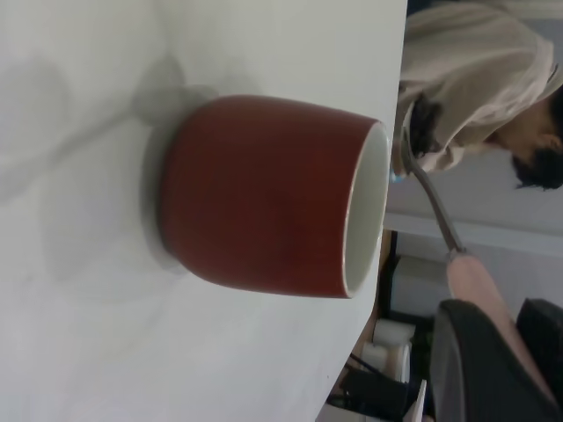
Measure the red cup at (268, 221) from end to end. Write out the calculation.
True size: about 8.8 cm
Opposite edges: (259, 290), (286, 100)
Size in pixels = sqrt((286 - 259)^2 + (290 - 100)^2) = 192 px
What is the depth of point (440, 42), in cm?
92.9
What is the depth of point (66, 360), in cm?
20.8
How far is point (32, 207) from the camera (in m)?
0.181
